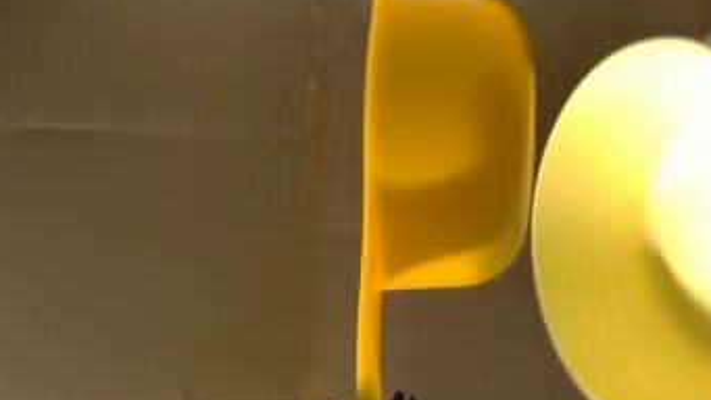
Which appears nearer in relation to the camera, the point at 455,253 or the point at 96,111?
the point at 455,253

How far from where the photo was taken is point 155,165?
2.979 feet

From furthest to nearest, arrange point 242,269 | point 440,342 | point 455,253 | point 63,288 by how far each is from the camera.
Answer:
point 242,269 > point 63,288 > point 440,342 > point 455,253

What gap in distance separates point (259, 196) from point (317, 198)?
3.20 inches

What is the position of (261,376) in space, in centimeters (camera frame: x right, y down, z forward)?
(-13.2, 24.8, 94.4)

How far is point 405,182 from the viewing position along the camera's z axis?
0.374 feet

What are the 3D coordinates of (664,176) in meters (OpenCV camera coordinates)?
(0.113, -0.009, 0.247)

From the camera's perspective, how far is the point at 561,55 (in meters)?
0.393

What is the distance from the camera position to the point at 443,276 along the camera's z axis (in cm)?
11.8

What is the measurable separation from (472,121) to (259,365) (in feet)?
2.880

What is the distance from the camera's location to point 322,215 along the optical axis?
3.021 ft

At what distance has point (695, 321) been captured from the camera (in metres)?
0.233

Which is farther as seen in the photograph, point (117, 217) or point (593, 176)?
point (117, 217)

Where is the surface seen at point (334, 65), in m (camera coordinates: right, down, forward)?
(-0.027, -0.173, 0.882)

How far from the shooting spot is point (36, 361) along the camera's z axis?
0.857 meters

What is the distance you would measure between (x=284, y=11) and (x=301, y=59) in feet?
0.231

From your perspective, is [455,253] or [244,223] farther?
[244,223]

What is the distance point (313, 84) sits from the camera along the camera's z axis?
0.972m

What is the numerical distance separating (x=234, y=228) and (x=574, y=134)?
73.5 centimetres

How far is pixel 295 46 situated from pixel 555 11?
612 mm

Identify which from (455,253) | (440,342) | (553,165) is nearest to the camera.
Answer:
(455,253)

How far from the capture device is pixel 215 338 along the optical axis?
3.035 feet
